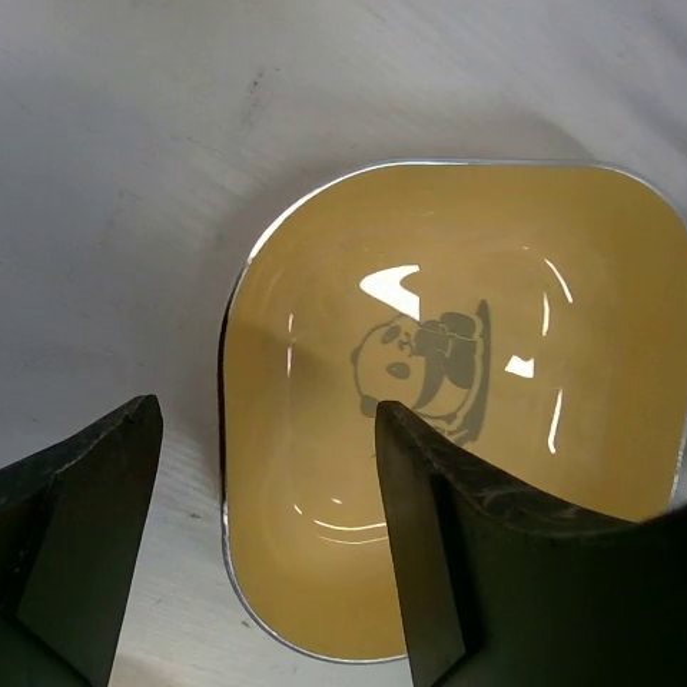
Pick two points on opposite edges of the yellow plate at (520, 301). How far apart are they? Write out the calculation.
Actual size ≈ 14.2 cm
Opposite edges: (223, 409), (684, 415)
Size in the image = √((684 − 223)² + (415 − 409)²) = 461 px
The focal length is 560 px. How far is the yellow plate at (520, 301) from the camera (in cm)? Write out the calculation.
Depth = focal length × actual size ÷ size in the image = 560 × 14.2 ÷ 461 = 17.2 cm
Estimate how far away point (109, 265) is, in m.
0.156
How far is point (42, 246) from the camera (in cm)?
15.1
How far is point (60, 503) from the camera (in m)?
0.086
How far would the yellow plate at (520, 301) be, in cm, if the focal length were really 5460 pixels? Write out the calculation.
Depth = focal length × actual size ÷ size in the image = 5460 × 14.2 ÷ 461 = 168.2 cm
